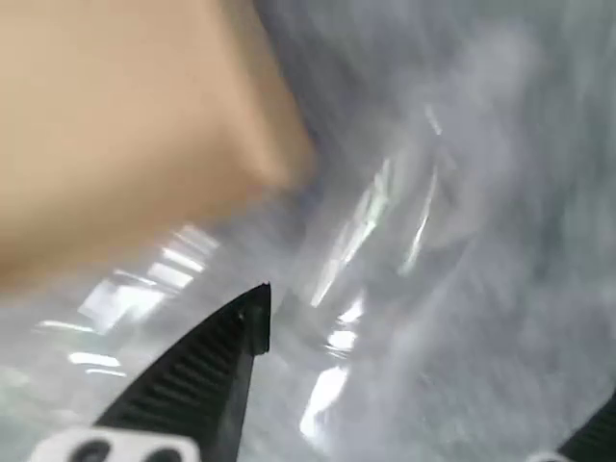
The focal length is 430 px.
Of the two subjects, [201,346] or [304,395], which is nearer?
[201,346]

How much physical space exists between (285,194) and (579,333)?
10.8cm

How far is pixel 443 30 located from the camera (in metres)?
0.13

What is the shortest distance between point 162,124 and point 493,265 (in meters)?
0.12

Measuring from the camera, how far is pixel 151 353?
167 millimetres

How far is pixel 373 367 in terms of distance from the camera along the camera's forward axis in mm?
156

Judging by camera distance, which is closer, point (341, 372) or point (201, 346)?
point (201, 346)

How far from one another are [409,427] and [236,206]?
103 millimetres

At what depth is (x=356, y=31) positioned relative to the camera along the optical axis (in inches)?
5.22

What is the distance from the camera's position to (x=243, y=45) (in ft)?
0.45

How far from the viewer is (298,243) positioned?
14.9 centimetres

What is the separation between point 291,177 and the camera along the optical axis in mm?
144

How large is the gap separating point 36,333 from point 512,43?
0.20 meters

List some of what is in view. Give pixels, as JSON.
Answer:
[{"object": "cardboard box", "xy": [126, 126]}, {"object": "clear bottle", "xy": [366, 250]}]

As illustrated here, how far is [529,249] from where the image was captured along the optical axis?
0.458 ft

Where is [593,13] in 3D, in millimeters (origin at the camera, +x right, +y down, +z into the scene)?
(79, -62, 123)

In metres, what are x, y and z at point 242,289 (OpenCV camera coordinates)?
(-0.027, 0.021, 0.156)

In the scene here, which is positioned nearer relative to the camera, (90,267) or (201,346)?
(201,346)
